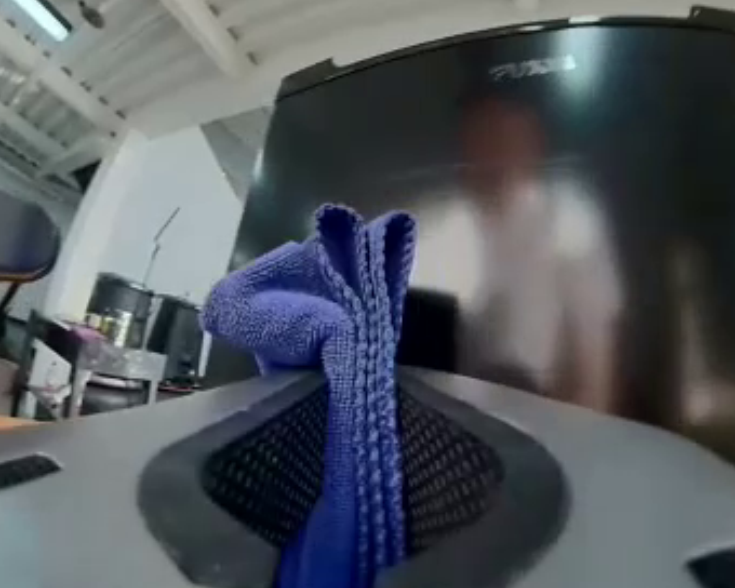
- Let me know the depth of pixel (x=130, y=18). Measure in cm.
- Roughly 154.4 centimeters from the viewpoint.
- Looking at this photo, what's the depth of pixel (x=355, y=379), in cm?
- The camera is 9.5 centimeters from pixel (x=355, y=379).
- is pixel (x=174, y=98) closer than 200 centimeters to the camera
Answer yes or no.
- no
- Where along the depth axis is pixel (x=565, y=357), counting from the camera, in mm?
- 125 millimeters, roughly.
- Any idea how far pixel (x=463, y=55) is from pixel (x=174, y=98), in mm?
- Estimated: 3278 millimeters.
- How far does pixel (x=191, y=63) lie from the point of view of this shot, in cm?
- 200.8 centimeters.
